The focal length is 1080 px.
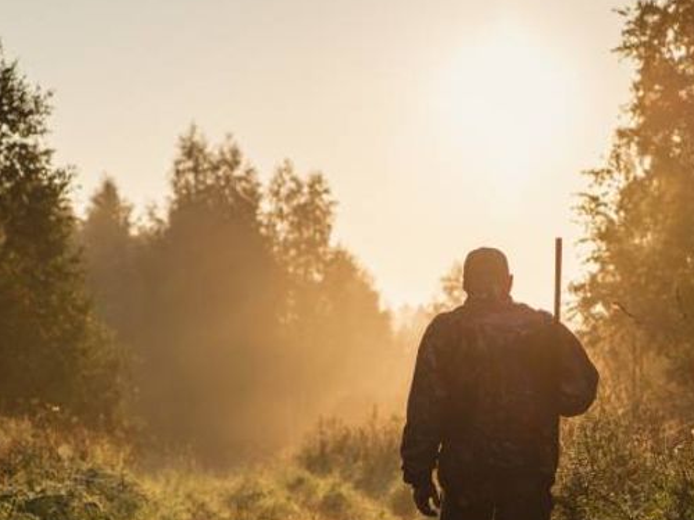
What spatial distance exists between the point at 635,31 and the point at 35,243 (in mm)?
19982

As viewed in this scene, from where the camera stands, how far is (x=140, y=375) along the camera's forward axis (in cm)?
6194

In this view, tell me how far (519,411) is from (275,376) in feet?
188

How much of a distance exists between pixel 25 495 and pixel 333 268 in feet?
192

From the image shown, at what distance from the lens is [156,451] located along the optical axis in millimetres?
45688

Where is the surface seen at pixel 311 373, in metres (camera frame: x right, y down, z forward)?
(-2.17, 6.97, 65.77)

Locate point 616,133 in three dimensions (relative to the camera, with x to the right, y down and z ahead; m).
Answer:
(4.99, -2.31, 20.28)

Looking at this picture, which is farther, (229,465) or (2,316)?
(229,465)

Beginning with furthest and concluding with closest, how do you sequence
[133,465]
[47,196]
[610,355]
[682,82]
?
1. [47,196]
2. [133,465]
3. [682,82]
4. [610,355]

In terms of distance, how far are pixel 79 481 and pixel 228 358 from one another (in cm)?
4841

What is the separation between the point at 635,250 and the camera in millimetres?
18886

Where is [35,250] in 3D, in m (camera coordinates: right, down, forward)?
(-9.47, -0.27, 32.99)

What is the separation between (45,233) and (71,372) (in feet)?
15.3

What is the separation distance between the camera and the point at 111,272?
77.7 metres

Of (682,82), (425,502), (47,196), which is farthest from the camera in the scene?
(47,196)

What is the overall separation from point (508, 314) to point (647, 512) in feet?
5.84

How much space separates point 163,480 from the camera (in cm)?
2247

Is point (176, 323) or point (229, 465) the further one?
point (176, 323)

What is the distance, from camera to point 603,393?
10860 millimetres

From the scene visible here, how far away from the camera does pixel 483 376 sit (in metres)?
6.17

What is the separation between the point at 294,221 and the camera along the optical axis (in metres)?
68.3

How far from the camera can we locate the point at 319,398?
6535cm

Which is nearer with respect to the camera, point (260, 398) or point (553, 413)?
point (553, 413)
